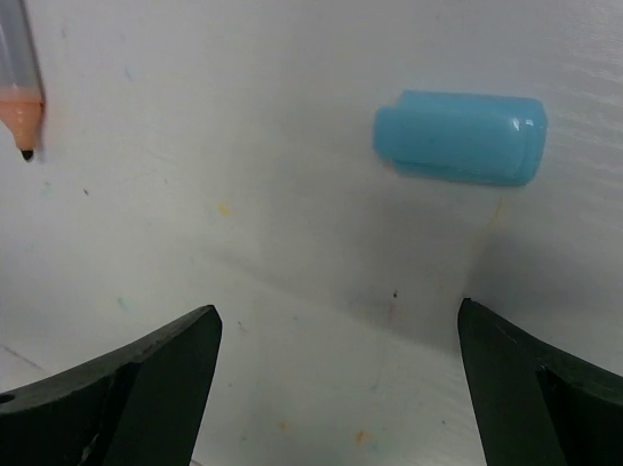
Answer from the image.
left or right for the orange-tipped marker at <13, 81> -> left
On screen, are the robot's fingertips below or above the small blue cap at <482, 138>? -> below
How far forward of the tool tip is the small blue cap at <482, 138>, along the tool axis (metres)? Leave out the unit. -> 0.022
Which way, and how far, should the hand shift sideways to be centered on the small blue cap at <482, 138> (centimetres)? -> 4.0 right
